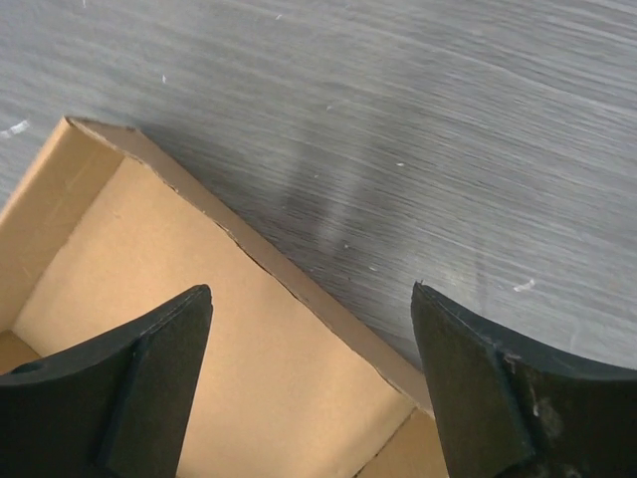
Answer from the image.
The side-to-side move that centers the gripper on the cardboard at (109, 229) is 133 millimetres left.
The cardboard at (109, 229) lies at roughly 259 millimetres from the camera.
